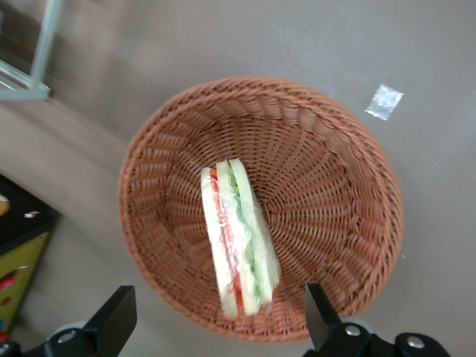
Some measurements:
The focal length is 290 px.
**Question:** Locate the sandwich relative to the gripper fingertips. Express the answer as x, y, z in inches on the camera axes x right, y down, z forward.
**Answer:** 0.7, 0.6, 3.5

